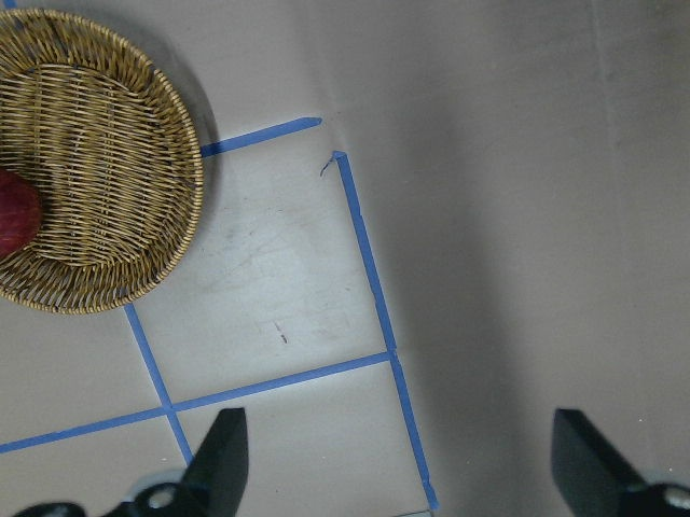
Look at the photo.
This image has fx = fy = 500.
[INFO] the surface at 345,17 distance to camera (cm): 41.8
[INFO] depth diff the surface at 470,334 - the surface at 427,35 (cm): 6.6
[INFO] the surface at 425,484 camera distance (cm): 52.8
[INFO] the surface at 332,293 camera depth (cm): 47.6
[INFO] the surface at 277,254 camera depth (cm): 46.6
